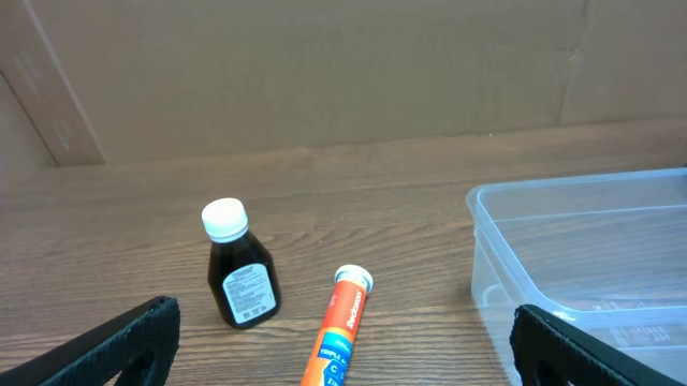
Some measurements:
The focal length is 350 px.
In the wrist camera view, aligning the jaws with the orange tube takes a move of 7 mm left and 130 mm down.
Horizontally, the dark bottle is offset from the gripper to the left.
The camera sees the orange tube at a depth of 240 mm.
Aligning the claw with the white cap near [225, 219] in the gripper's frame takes 85 mm left and 55 mm down.
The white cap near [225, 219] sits 179 mm from the gripper's fingertips.
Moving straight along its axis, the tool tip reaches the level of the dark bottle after 141 mm.
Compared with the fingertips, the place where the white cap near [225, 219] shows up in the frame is higher.
